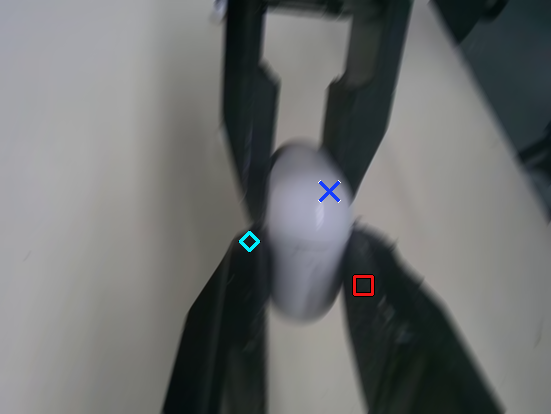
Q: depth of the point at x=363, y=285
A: roughly 6.9 cm
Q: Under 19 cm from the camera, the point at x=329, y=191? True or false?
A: true
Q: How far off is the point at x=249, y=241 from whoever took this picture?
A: roughly 7.7 cm
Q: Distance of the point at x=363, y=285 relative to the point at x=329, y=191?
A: roughly 2.2 cm
